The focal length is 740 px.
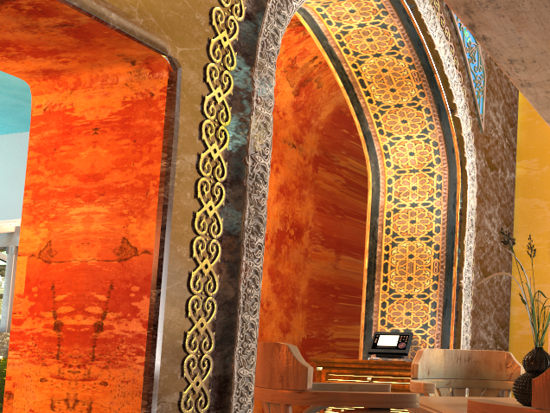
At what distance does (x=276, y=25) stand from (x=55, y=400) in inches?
104

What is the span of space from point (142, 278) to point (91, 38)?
127cm

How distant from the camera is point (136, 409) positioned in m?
4.14

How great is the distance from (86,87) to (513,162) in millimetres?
6426

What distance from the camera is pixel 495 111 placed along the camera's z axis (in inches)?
357

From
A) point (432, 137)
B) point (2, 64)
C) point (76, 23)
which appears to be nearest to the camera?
point (76, 23)

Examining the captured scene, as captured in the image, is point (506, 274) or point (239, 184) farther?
point (239, 184)

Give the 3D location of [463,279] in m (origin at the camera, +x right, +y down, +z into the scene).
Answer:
(2.02, 0.77, 7.80)

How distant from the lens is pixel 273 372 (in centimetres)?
264

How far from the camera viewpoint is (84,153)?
473 centimetres

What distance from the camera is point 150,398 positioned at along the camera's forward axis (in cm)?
413

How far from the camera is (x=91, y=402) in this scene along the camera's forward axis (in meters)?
4.34

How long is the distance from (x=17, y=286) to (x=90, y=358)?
2.48 feet

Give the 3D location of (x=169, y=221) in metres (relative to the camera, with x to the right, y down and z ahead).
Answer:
(-0.56, 0.09, 4.32)

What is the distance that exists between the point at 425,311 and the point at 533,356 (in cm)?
522

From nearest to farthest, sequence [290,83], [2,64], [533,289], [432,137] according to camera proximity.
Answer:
[2,64] < [432,137] < [533,289] < [290,83]

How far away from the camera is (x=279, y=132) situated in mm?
10848

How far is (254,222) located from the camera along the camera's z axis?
15.6 feet

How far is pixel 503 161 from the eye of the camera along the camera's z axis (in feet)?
30.5

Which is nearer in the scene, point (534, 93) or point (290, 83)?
point (534, 93)

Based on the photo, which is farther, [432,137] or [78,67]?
[432,137]

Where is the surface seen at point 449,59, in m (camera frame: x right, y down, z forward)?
(1.73, -1.51, 7.51)

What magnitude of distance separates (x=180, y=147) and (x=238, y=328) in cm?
111
